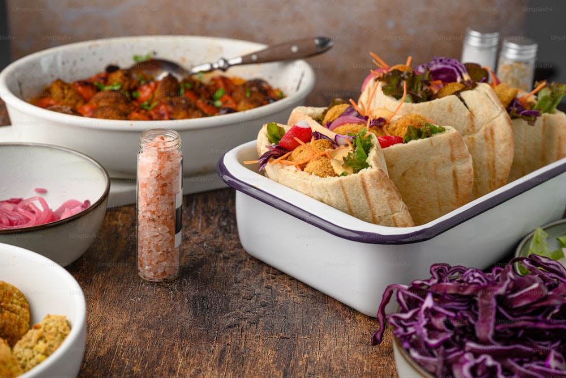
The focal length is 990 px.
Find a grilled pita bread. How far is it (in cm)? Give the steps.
Position in the image: (421, 170)
Edges: (292, 110), (471, 192)
Apparent span = sqrt((471 - 292)^2 + (192 - 110)^2) = 197 px
Real span: about 14.2 cm
Depth = focal length * real span / apparent span = 990 * 14.2 / 197 = 71.4 cm
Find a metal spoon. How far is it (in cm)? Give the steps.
Position in the image: (248, 59)
Edges: (132, 72), (333, 43)
Apparent span = sqrt((333 - 132)^2 + (72 - 43)^2) = 203 px
Real span: about 19.8 cm
Depth = focal length * real span / apparent span = 990 * 19.8 / 203 = 96.6 cm
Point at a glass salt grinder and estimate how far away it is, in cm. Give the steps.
Position in the image: (159, 204)
Edges: (157, 281), (161, 128)
Apparent span = sqrt((161 - 157)^2 + (281 - 128)^2) = 153 px
Real span: about 10.7 cm
Depth = focal length * real span / apparent span = 990 * 10.7 / 153 = 69.2 cm
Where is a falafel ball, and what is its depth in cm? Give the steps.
Position in the image: (41, 340)
Edges: (19, 361), (66, 318)
Apparent span = sqrt((66 - 19)^2 + (361 - 318)^2) = 64 px
Real span: about 3.8 cm
Depth = focal length * real span / apparent span = 990 * 3.8 / 64 = 58.8 cm
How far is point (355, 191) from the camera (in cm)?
66.3
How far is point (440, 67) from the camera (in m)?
0.795
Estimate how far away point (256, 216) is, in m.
0.714
